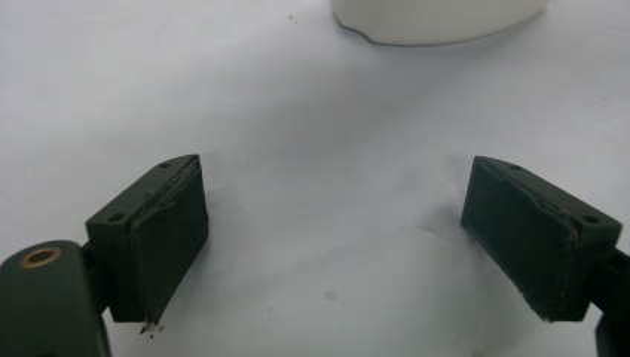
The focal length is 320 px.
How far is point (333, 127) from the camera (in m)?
0.119
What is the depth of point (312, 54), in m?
0.133
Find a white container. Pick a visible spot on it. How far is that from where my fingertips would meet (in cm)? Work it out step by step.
Where the fingertips would meet: pixel (343, 184), depth ≈ 11.2 cm
White container: pixel (394, 21), depth ≈ 13.9 cm
Forward = object depth − fingertip depth = 13.9 − 11.2 = 2.7 cm
Right of the fingertips ≈ 2.4 cm
Down from the fingertips ≈ -7.0 cm
Total distance = √(forward² + right² + down²) = √(2.7² + 2.4² + (-7.0)²) = 7.9 cm
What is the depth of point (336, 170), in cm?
11.1
